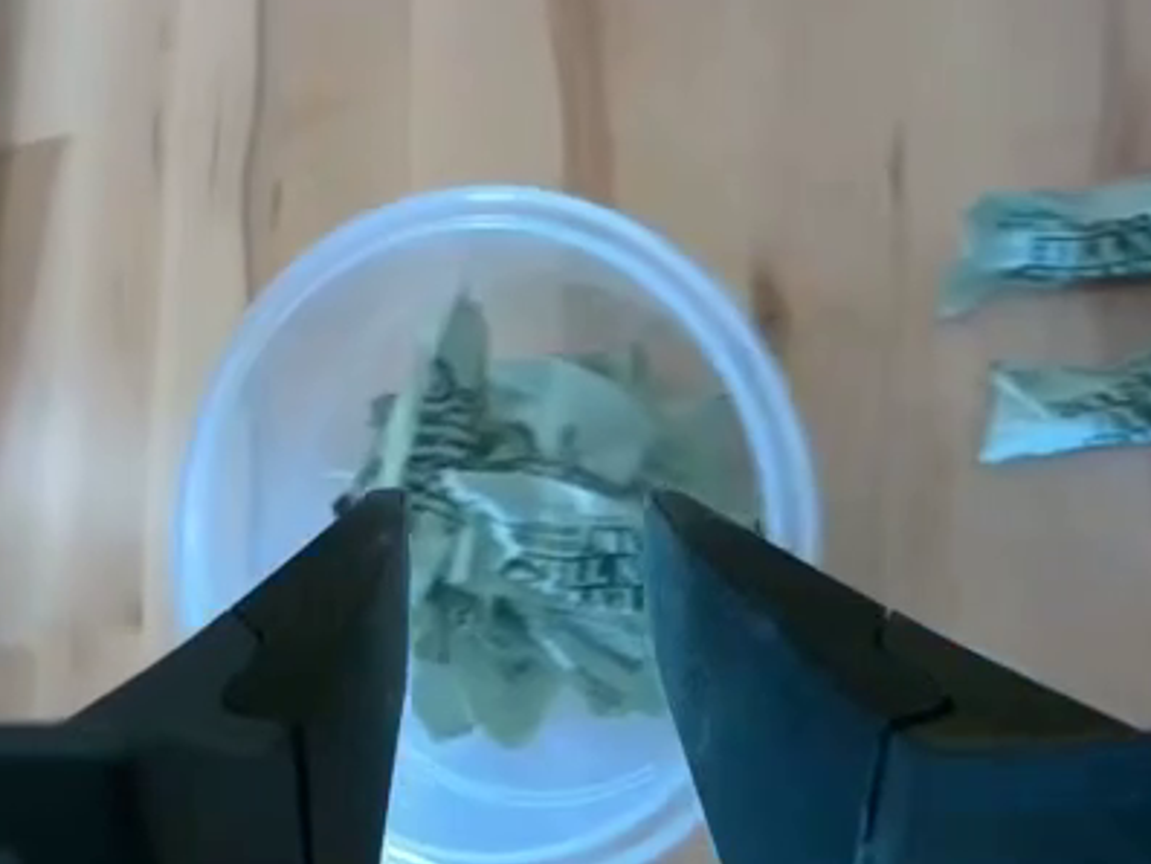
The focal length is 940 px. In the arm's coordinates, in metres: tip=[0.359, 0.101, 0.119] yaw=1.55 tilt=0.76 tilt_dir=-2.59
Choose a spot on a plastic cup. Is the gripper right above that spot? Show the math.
Plastic cup: pixel (566, 807)
Spot straight below the gripper: (724, 576)
Gap right in the picture ~ -0.014 m
Gap up in the picture ~ -0.038 m
Picture right, in the arm's axes = (cos(yaw), sin(yaw)) = (cos(1.55), sin(1.55)) = (0.021, 1.000)
Picture up, in the arm's axes = (-sin(yaw), cos(yaw)) = (-1.000, 0.021)
Move = gap right * picture right + gap up * picture up = -0.014 * (0.021, 1.000) + (-0.038) * (-1.000, 0.021) = (0.038, -0.015) m
New position = tip + move = (0.359, 0.101) + (0.038, -0.015) = (0.397, 0.086) m
Length of the move = sqrt(0.038**2 + (-0.015)**2) = 0.041 m
Lined up (within 0.02 m)? 0.041 >= 0.02, so no
